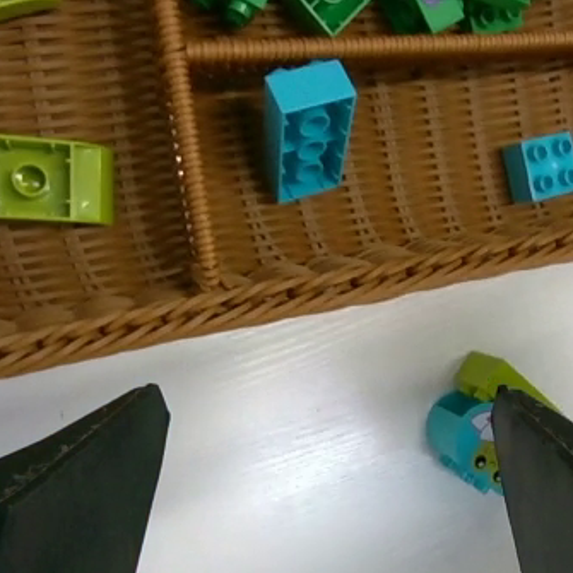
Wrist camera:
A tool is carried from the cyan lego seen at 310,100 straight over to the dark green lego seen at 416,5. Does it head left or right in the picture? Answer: right
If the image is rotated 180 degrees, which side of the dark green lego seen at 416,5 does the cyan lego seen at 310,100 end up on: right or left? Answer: right
